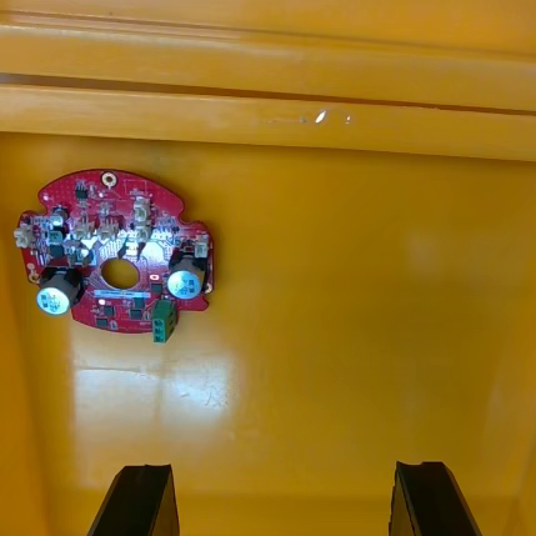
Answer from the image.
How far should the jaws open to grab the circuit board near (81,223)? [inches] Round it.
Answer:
That'd be about 4 inches.
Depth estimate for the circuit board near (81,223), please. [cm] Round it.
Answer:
22 centimetres, roughly.
